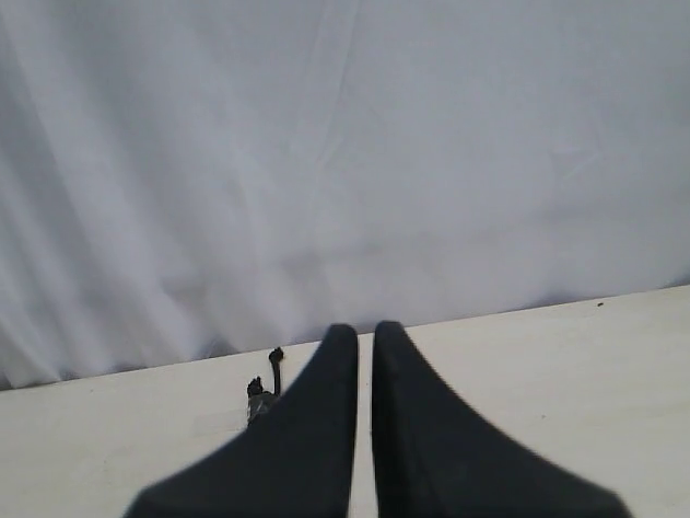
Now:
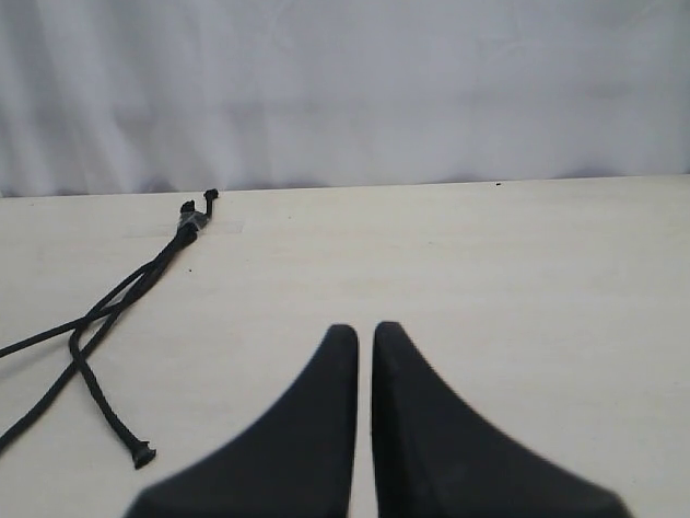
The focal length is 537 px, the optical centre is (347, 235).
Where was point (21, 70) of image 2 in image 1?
[62, 259]
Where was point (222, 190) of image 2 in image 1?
[287, 344]
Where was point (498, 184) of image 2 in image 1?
[599, 304]
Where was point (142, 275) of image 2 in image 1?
hidden
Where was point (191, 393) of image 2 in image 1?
out of view
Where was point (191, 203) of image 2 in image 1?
[258, 380]
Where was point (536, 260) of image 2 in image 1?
[683, 432]
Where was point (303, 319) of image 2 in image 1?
out of view
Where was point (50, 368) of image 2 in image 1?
out of view
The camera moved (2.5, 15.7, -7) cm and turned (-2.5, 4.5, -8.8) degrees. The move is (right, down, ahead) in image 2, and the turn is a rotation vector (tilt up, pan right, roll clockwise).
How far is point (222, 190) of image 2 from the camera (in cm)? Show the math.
Match in image 1: (287, 344)
Lens distortion: small
Without the rotation = (287, 344) rotated by (2.5, -4.5, 8.8) degrees = (230, 307)
Disparity in y = 307 − 190 = 117 px
Pixels from centre = 307 − 235 = 72 px
Depth = (focal length × move down − pixels from centre × move ahead) ÷ disparity = (537 × 15.7 − 72 × (-7)) ÷ 117 = (8430.9 − (-504)) ÷ 117 = 8934.9 ÷ 117 = 76.4 cm
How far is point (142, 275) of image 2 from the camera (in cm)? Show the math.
Match in image 1: hidden, so can't triangulate
Depth by eye ≈ 56.5 cm
